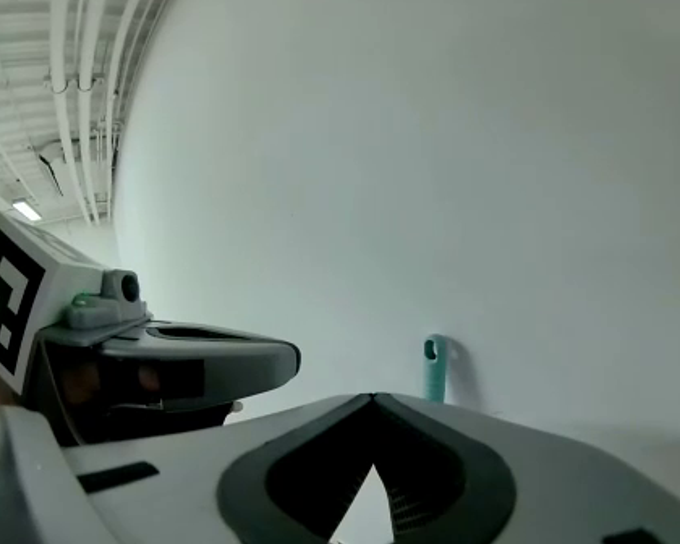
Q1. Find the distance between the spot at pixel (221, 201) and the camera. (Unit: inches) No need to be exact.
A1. 19

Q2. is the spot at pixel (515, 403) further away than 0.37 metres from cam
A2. no

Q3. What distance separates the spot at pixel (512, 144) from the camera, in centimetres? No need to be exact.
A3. 15

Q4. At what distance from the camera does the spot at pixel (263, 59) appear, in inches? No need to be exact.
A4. 12

